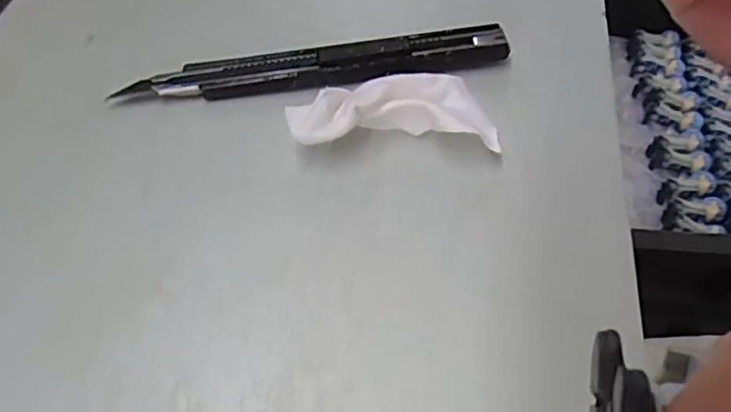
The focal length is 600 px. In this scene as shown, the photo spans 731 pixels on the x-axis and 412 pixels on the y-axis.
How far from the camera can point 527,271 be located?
0.603ft

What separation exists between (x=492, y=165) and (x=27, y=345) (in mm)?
155

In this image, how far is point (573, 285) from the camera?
0.18 m

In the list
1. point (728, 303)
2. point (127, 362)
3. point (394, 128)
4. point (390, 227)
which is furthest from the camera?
point (728, 303)

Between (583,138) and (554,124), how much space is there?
11mm

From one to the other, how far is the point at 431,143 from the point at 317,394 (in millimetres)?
96

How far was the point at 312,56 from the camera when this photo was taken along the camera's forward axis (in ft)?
0.74

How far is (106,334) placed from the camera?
0.567 ft

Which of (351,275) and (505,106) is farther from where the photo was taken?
(505,106)

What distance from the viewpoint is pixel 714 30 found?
17.9 cm

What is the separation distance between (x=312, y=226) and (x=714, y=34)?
0.447 feet

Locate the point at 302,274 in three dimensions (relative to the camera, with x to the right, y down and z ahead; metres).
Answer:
(-0.020, 0.021, 0.185)

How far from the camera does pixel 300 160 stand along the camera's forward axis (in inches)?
8.21

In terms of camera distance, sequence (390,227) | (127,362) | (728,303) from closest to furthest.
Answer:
1. (127,362)
2. (390,227)
3. (728,303)

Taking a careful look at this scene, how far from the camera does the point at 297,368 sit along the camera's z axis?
167mm

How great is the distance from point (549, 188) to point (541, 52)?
65 millimetres

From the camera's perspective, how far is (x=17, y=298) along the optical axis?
0.18m

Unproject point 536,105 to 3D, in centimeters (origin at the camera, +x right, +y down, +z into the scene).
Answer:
(6.5, -3.8, 22.5)

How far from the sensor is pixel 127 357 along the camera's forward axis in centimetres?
16.9

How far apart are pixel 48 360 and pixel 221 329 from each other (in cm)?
4.8

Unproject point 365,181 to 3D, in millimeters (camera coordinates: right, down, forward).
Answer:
(0, -8, 205)

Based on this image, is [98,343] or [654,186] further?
[654,186]

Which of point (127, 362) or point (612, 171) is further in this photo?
point (612, 171)
